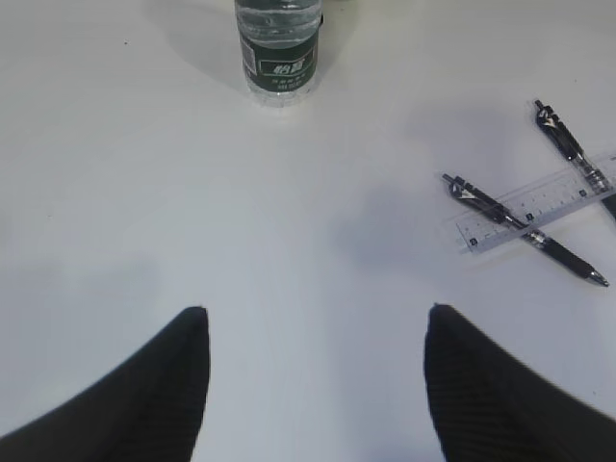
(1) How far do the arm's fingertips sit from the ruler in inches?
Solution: 13.4 inches
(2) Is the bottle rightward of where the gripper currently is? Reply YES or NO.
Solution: NO
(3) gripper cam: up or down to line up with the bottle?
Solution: Up
